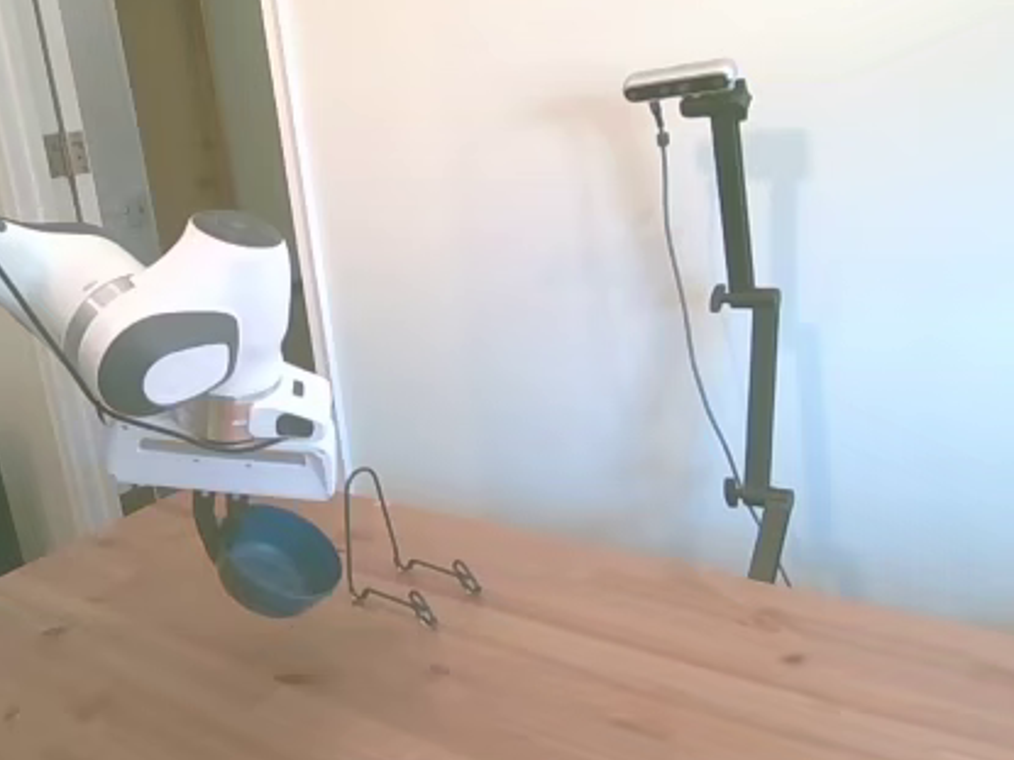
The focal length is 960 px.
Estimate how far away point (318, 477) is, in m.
0.832
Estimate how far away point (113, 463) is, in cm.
82.3
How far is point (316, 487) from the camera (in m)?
0.838
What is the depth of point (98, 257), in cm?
70.9
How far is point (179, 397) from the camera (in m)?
0.691
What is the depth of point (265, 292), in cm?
71.4
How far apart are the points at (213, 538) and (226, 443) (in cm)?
13.0
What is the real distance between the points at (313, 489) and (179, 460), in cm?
11.8
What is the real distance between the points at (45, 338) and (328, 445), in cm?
24.3
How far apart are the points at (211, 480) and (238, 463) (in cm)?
3.1
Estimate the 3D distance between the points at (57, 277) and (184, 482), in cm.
22.4
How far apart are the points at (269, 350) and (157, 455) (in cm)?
15.1
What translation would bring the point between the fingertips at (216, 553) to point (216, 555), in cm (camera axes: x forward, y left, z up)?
-1.4, -0.2, 0.1
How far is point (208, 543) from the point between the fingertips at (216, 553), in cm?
2.7
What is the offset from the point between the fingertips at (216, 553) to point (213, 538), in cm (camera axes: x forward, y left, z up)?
-2.6, -0.2, 1.9
